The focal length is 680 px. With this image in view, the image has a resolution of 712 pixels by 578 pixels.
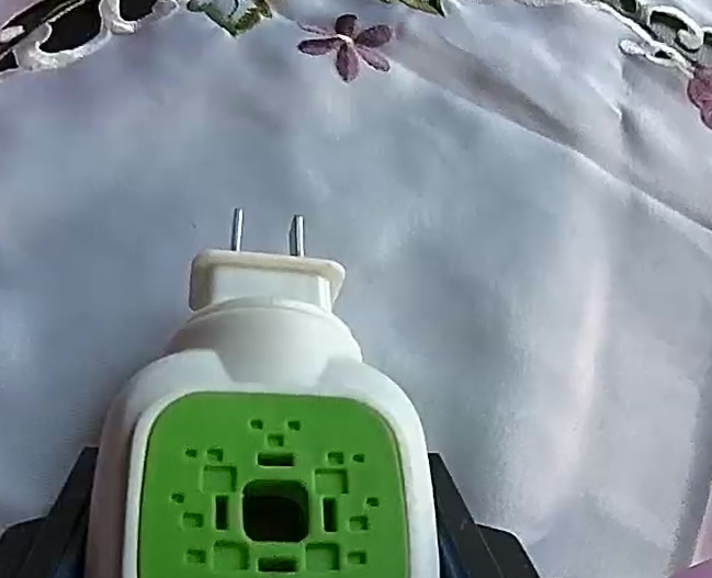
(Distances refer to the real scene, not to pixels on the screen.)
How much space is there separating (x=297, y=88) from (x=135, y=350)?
8.2 cm

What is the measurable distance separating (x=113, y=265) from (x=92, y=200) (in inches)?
0.72

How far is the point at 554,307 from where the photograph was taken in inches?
6.00

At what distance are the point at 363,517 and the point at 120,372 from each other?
0.06 metres

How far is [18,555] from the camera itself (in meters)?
0.08

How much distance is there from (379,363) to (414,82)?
0.272ft

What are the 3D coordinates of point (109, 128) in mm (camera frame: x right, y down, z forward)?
(-59, -39, 153)

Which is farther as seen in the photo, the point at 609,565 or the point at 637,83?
the point at 637,83

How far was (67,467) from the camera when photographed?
0.375 feet

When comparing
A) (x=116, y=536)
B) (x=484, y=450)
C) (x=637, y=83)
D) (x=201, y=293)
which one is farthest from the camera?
(x=637, y=83)

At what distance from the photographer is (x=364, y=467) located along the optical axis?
3.49 inches

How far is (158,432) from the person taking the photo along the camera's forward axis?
0.279 feet

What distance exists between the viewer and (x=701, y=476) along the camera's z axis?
0.457 ft

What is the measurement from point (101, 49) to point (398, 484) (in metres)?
0.14

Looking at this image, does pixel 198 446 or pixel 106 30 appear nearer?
pixel 198 446

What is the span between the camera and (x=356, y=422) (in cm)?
9.2

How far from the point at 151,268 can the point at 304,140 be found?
0.165 feet

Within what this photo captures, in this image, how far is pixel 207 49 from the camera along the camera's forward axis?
17.1 centimetres

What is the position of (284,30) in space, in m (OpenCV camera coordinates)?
(-0.019, -0.073, 0.180)

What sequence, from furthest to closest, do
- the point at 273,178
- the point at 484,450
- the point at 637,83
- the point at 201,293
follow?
the point at 637,83, the point at 273,178, the point at 484,450, the point at 201,293

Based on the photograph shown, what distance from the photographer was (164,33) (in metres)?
0.17

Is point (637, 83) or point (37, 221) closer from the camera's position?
point (37, 221)

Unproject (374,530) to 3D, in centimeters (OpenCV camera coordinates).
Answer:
(0.3, 3.1, 8.4)
